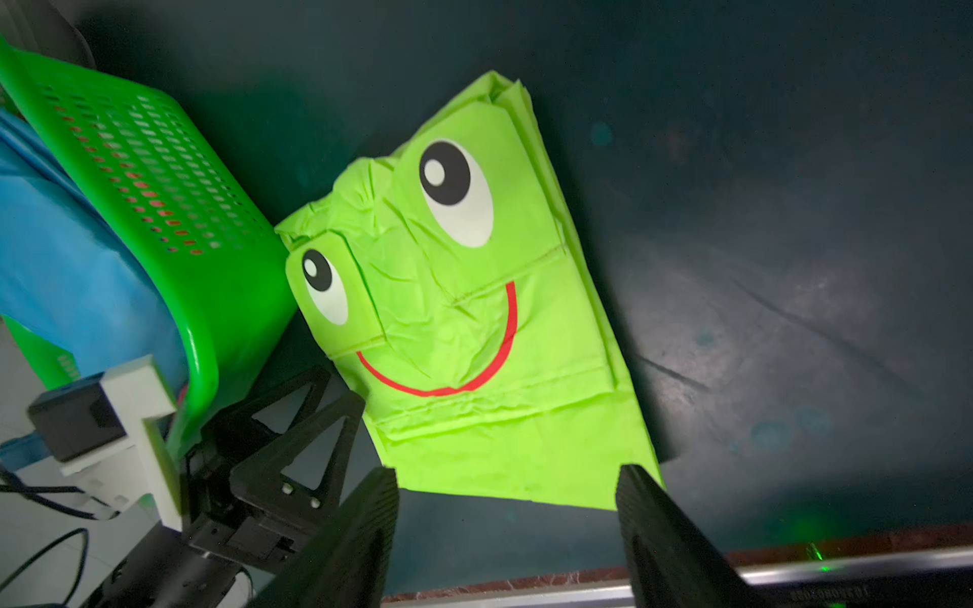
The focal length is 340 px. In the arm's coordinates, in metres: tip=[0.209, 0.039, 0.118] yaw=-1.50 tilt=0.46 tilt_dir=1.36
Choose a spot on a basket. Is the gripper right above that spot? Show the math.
Basket: at (157, 174)
Going straight down, the gripper lands at: (572, 348)
Gap right in the picture: about -0.264 m
Gap up in the picture: about 0.076 m
Picture right, in the arm's axes = (cos(yaw), sin(yaw)) = (cos(-1.50), sin(-1.50)) = (0.071, -0.997)
Picture up, in the arm's axes = (-sin(yaw), cos(yaw)) = (0.997, 0.071)
Move = gap right * picture right + gap up * picture up = -0.264 * (0.071, -0.997) + 0.076 * (0.997, 0.071) = (0.057, 0.269) m
Goal = tip + move = (0.209, 0.039) + (0.057, 0.269) = (0.266, 0.308) m
Distance to move = sqrt(0.057^2 + 0.269^2) = 0.275 m
Lined up (within 0.02 m)? 0.275 >= 0.02, so no
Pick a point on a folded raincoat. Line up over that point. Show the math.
Folded raincoat: at (473, 326)
Going straight down, the gripper lands at: (572, 348)
Gap right in the picture: about -0.056 m
Gap up in the picture: about 0.001 m
Picture right, in the arm's axes = (cos(yaw), sin(yaw)) = (cos(-1.50), sin(-1.50)) = (0.071, -0.997)
Picture up, in the arm's axes = (-sin(yaw), cos(yaw)) = (0.997, 0.071)
Move = gap right * picture right + gap up * picture up = -0.056 * (0.071, -0.997) + 0.001 * (0.997, 0.071) = (-0.003, 0.056) m
Goal = tip + move = (0.209, 0.039) + (-0.003, 0.056) = (0.206, 0.095) m
Distance to move = sqrt((-0.003)^2 + 0.056^2) = 0.056 m
Already lined up (within 0.02 m)? 0.056 >= 0.02, so no
